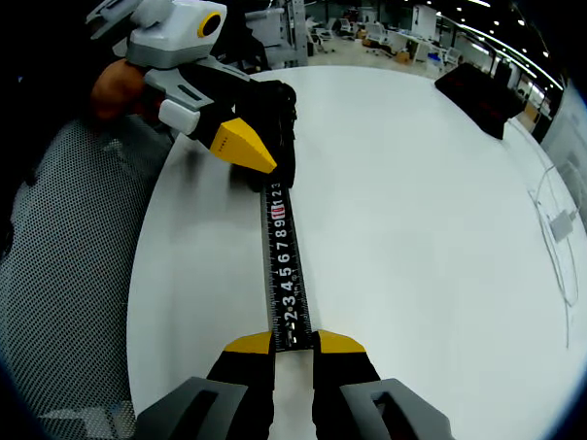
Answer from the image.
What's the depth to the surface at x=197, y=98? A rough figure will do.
roughly 126 millimeters

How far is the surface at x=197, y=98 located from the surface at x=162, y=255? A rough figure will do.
roughly 140 millimeters

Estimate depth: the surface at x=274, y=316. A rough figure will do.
roughly 112 millimeters

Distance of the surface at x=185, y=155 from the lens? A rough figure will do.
roughly 232 millimeters

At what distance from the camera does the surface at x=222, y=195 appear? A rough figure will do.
roughly 190 millimeters

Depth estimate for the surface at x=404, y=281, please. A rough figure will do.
roughly 137 millimeters

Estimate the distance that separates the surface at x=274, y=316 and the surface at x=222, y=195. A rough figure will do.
roughly 126 millimeters

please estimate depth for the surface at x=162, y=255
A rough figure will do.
roughly 161 millimeters

